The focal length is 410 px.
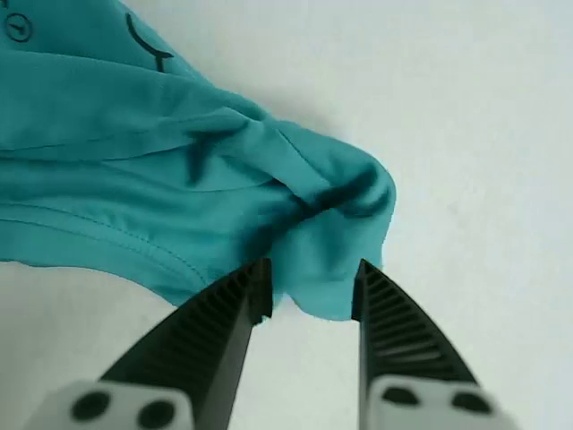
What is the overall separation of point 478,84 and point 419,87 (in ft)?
0.112

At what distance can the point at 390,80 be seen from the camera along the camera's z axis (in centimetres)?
22.3

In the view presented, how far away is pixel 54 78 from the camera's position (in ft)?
0.565

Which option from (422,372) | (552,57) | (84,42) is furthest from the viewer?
(552,57)

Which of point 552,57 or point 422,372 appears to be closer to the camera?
point 422,372

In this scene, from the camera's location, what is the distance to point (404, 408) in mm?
73

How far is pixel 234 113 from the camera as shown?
0.587 ft

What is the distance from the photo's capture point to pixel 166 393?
76mm

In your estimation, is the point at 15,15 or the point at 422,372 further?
the point at 15,15

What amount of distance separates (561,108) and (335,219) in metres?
0.155

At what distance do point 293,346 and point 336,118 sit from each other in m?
0.131

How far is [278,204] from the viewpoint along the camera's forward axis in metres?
0.203

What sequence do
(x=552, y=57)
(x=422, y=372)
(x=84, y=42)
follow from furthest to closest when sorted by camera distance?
(x=552, y=57) > (x=84, y=42) > (x=422, y=372)

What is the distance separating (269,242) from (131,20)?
12.0 centimetres

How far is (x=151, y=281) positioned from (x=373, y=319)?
0.447 feet

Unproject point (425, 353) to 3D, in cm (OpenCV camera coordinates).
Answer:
(3.2, 3.2, 9.0)

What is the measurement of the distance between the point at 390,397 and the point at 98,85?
165 mm

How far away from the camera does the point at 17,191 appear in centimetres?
18.5

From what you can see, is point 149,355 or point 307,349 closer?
point 149,355

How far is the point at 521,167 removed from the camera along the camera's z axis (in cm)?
23.5

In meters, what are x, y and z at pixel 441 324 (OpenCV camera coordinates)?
(0.095, 0.068, 0.241)

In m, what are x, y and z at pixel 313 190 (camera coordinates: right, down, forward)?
(0.016, -0.009, 0.195)

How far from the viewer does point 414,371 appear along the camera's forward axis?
0.085 metres
